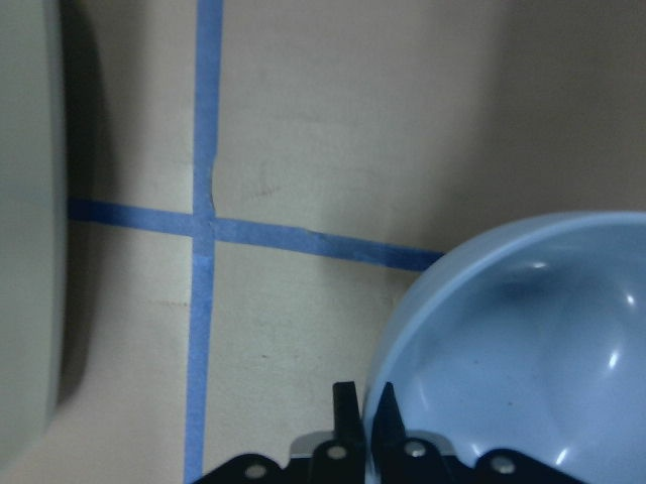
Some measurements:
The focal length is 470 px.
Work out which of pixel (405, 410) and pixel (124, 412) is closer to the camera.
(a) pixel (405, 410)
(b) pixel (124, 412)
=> a
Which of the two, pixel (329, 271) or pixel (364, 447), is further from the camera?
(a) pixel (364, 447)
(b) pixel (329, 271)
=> b
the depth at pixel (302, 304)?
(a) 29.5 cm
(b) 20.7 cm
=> b
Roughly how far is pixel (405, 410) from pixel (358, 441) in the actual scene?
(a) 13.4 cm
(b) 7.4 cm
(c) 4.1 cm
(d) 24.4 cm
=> b
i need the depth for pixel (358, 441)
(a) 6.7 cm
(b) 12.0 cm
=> b
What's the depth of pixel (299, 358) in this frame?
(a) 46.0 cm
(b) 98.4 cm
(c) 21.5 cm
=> c
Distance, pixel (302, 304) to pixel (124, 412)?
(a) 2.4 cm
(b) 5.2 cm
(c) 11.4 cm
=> c
